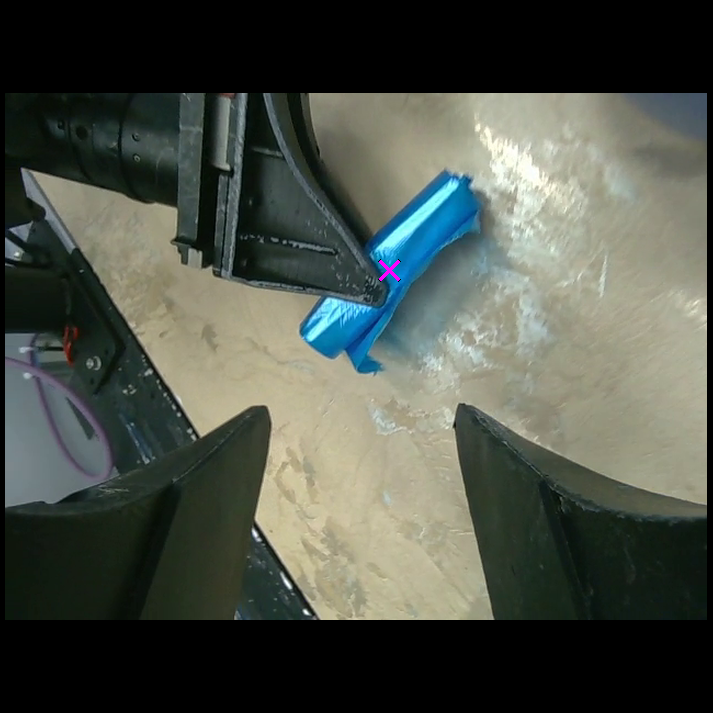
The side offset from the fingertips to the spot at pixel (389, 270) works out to 0.5 inches to the right.
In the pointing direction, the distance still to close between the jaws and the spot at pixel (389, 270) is 3.7 inches.
